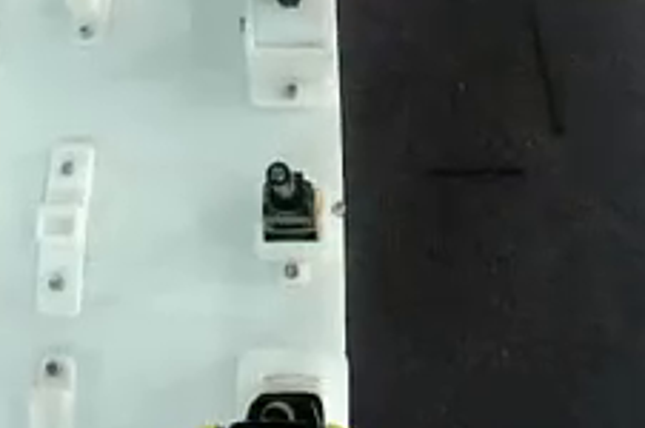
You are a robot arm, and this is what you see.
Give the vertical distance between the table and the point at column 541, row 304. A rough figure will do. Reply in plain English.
It's 0 mm up.

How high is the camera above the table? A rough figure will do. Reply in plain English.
The camera is at 200 mm.

